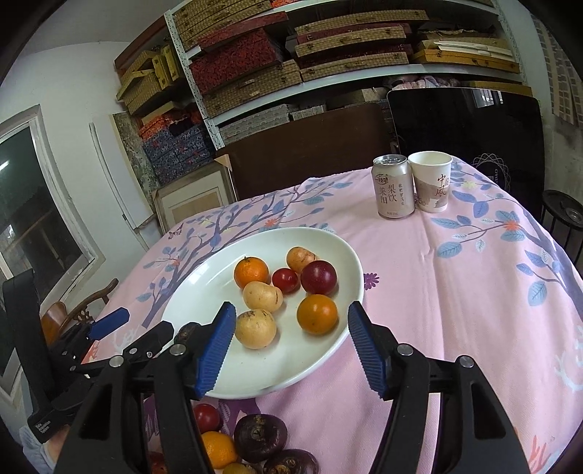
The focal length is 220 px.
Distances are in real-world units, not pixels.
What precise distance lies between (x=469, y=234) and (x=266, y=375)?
11.62 inches

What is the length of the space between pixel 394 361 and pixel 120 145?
5.635 ft

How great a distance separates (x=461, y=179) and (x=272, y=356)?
17.53 inches

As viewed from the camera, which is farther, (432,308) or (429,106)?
(429,106)

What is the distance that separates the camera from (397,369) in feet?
0.222

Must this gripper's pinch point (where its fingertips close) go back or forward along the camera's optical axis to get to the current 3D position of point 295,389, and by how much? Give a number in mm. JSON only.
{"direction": "forward", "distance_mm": 42}

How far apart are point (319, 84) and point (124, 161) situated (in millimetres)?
1294

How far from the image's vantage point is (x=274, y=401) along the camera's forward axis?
6.59 inches

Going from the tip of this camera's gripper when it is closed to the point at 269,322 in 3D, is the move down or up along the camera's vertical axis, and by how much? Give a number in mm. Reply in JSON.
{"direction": "down", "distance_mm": 33}

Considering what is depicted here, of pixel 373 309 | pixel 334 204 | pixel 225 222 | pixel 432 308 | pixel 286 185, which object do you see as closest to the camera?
pixel 432 308

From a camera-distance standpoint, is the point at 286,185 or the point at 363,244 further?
the point at 286,185

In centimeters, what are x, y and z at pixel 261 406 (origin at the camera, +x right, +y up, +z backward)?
(-2.8, -14.1, -16.5)

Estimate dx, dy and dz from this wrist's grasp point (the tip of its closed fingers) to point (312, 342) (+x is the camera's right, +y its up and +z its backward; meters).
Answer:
(0.017, -0.050, -0.068)

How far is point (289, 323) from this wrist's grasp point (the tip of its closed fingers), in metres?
0.110

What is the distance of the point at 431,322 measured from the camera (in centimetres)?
17.4

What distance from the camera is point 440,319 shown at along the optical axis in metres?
0.172

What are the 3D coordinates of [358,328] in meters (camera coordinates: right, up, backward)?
(0.032, -0.038, -0.101)

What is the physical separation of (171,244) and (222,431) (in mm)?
521

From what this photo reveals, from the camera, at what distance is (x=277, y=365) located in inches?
7.45

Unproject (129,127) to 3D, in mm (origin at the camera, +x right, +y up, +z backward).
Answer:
(-1152, 859, -1104)

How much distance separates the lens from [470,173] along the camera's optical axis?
33.7cm

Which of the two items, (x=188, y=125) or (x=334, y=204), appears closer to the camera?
(x=334, y=204)

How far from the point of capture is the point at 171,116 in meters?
1.209

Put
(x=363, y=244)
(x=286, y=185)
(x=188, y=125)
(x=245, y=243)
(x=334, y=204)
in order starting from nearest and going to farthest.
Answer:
(x=363, y=244)
(x=245, y=243)
(x=334, y=204)
(x=286, y=185)
(x=188, y=125)

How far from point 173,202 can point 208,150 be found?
1.313 ft

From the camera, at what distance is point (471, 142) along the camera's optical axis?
2.334 ft

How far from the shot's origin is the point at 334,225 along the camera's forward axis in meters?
0.366
